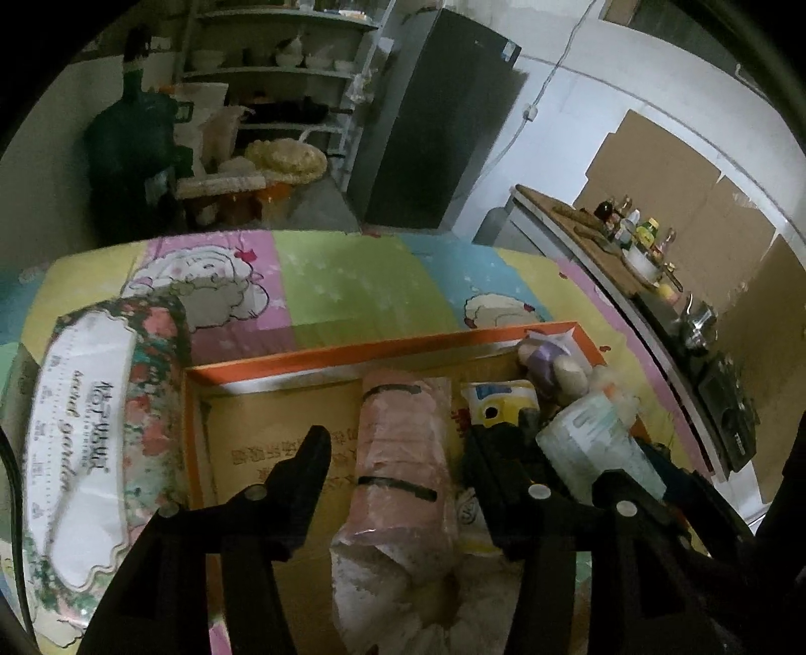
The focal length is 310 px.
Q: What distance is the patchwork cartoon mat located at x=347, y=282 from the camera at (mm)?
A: 240 mm
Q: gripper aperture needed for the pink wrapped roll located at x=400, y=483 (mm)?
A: 40 mm
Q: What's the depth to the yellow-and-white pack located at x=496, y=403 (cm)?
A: 16.7 cm
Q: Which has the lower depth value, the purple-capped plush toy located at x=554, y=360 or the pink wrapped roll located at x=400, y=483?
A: The pink wrapped roll
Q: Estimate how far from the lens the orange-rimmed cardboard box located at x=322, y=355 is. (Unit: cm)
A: 15.0 cm
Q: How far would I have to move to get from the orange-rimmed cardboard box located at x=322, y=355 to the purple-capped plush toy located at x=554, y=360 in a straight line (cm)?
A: 14.7 cm
